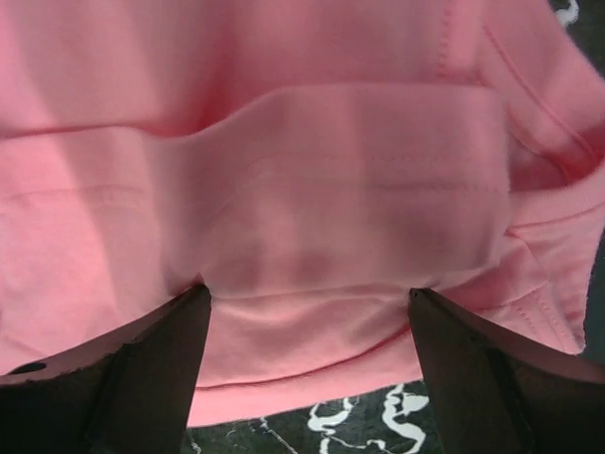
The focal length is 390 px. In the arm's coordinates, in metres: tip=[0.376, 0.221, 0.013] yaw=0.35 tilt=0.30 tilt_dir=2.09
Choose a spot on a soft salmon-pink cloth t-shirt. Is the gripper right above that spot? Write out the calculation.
Soft salmon-pink cloth t-shirt: at (325, 159)
Where the gripper would land: (306, 294)
Gap right in the image: about 0.007 m
Gap up in the image: about 0.056 m
Image right, in the arm's axes = (cos(yaw), sin(yaw)) = (cos(0.35), sin(0.35)) = (0.939, 0.343)
Image up, in the arm's axes = (-sin(yaw), cos(yaw)) = (-0.343, 0.939)
Move = gap right * image right + gap up * image up = 0.007 * (0.939, 0.343) + 0.056 * (-0.343, 0.939) = (-0.013, 0.055) m
Goal = tip + move = (0.376, 0.221) + (-0.013, 0.055) = (0.363, 0.276) m
Length of the move = sqrt((-0.013)^2 + 0.055^2) = 0.057 m
Lined up (within 0.02 m)? 0.057 >= 0.02, so no
